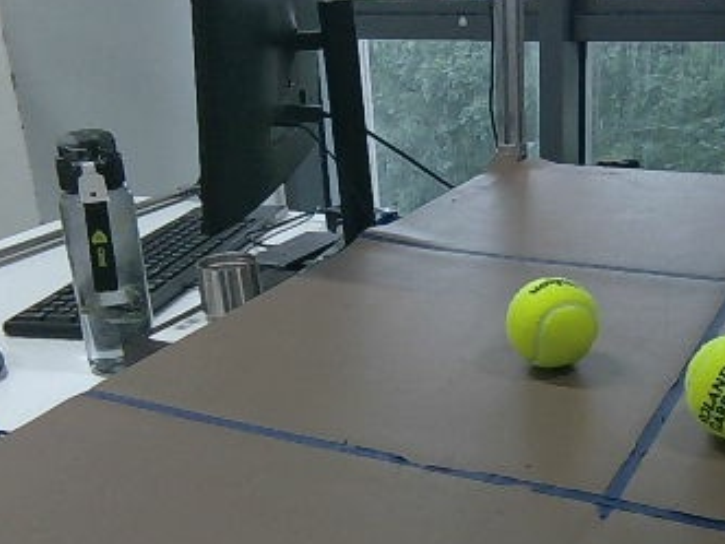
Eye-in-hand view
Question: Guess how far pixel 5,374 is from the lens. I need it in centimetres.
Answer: roughly 105.6 centimeters

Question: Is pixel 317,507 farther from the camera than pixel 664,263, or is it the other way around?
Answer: pixel 664,263

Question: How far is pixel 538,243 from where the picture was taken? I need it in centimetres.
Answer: roughly 104.4 centimeters

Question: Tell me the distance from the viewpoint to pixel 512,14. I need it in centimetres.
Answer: roughly 133.1 centimeters

